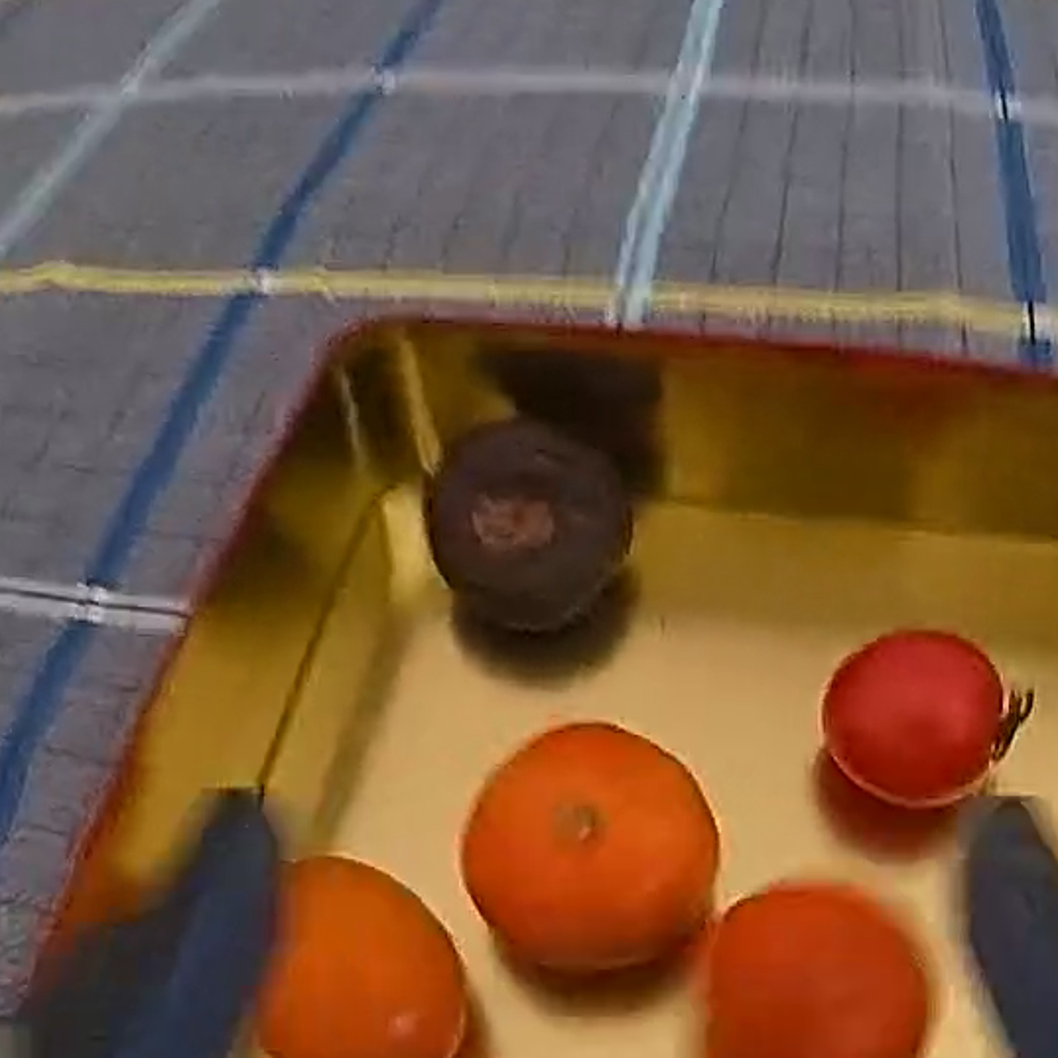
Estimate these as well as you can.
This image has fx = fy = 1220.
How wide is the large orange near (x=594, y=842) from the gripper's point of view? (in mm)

roughly 40 millimetres

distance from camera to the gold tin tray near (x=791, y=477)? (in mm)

roughly 246 millimetres

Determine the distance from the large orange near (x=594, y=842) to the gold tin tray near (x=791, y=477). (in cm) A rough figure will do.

roughly 10 centimetres

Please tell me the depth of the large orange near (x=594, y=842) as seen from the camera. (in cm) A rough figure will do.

roughly 18 centimetres

